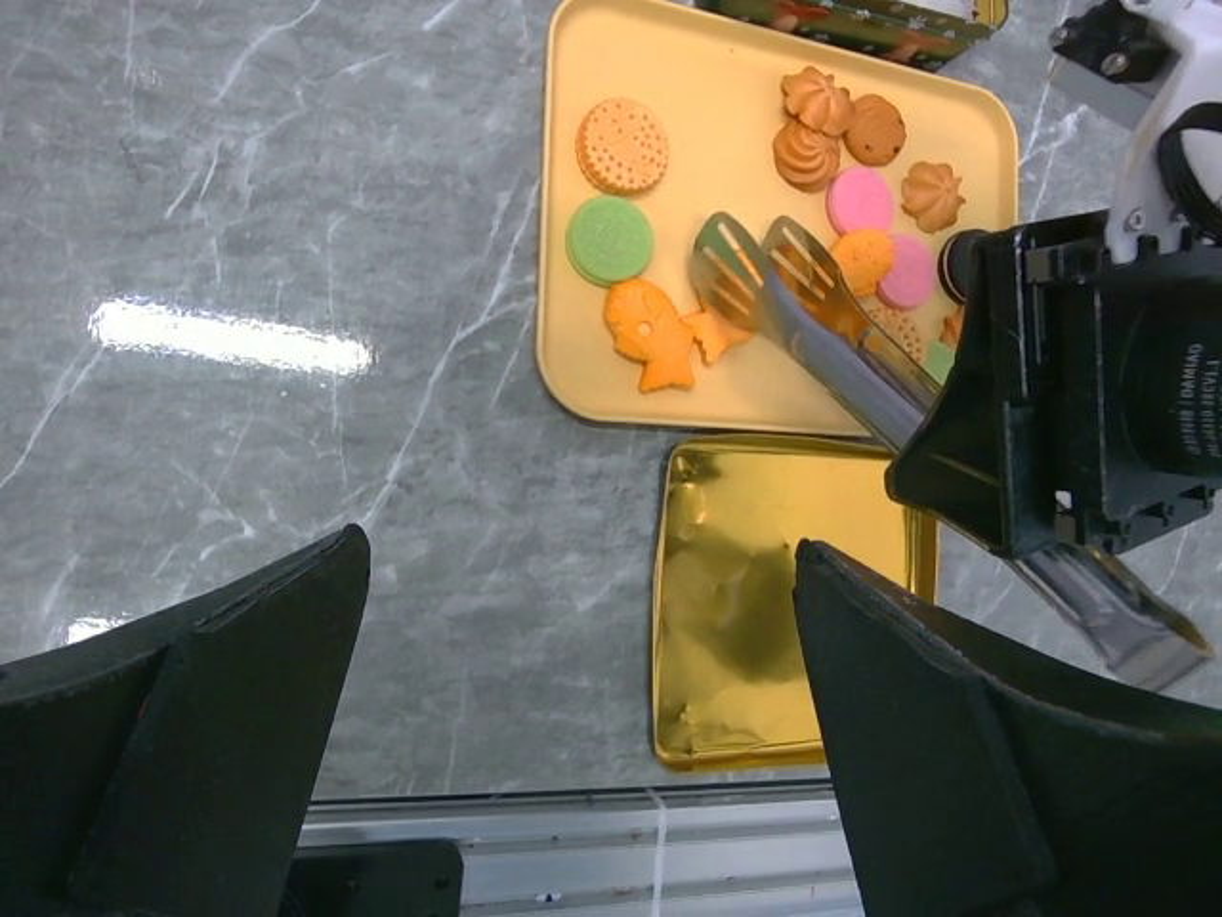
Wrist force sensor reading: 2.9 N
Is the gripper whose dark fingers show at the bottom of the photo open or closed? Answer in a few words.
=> It is open
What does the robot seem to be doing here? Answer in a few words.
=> Picking up cookies with tongs
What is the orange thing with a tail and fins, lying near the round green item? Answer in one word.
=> Cookie
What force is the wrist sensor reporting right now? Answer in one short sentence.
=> The wrist force sensor reads 2.9 N.
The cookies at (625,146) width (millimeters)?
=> 49
